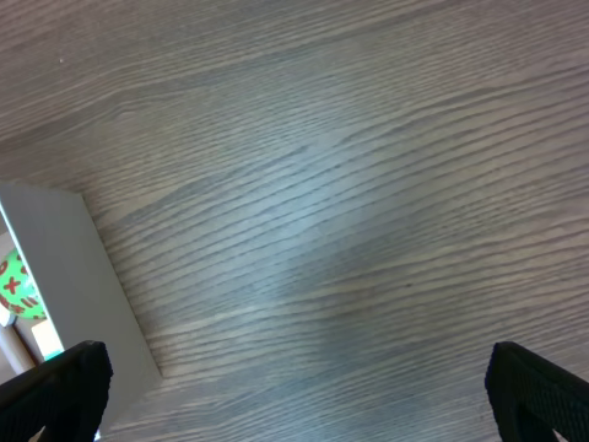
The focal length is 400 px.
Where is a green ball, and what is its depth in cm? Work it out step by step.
Position in the image: (16, 290)
Endpoints: (2, 261), (28, 317)
Size in the image = √((28 − 2)² + (317 − 261)²) = 62 px
Physical size ≈ 4.7 cm
Distance from the camera = focal length × physical size ÷ size in the image = 400 × 4.7 ÷ 62 = 30.3 cm
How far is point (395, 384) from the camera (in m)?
0.34
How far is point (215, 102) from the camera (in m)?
0.36
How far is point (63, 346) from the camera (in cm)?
25.5
